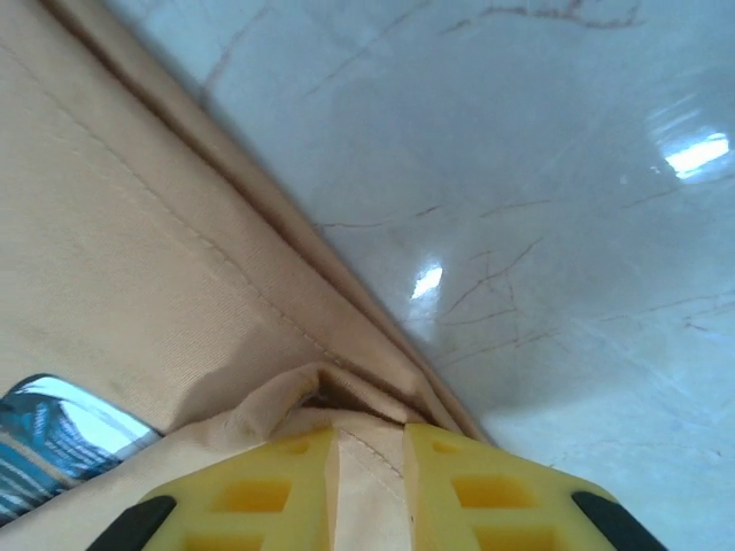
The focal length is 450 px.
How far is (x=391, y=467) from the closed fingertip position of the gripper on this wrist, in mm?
11

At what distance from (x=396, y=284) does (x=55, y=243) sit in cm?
6.4

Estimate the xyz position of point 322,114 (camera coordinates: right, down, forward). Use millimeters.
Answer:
(-6, -23, 64)

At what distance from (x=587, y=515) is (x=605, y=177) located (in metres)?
0.045

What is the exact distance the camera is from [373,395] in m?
0.086

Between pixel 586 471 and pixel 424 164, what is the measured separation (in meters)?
0.079

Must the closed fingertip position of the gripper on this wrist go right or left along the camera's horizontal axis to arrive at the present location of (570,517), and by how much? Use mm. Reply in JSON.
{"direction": "right", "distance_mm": 25}

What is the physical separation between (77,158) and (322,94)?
0.043 m

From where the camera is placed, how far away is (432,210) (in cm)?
7.0

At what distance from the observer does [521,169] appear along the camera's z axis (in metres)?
0.063

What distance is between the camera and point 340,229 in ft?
0.245

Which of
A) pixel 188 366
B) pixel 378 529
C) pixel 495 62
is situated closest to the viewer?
pixel 495 62

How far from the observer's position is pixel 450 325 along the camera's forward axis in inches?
3.24

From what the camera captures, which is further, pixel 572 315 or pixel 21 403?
pixel 21 403

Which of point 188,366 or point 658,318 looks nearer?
point 658,318

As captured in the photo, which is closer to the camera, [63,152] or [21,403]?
[63,152]

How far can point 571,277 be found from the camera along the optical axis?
0.072 m

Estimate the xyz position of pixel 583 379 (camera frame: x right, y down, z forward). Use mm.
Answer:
(41, 19, 83)

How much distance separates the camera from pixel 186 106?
66 millimetres

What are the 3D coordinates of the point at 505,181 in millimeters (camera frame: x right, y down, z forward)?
(21, -14, 65)

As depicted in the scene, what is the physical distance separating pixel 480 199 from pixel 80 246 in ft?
0.236

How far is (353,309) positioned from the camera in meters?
0.080

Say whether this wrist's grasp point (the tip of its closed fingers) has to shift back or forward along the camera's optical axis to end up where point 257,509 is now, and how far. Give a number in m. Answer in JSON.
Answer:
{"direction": "back", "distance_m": 0.021}

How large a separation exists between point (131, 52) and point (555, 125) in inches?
2.33

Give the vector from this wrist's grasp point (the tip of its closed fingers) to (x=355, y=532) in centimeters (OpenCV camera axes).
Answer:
(-0.3, 3.4, 2.8)

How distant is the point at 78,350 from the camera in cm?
10.0

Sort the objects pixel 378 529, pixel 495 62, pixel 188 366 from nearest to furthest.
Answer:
pixel 495 62, pixel 188 366, pixel 378 529
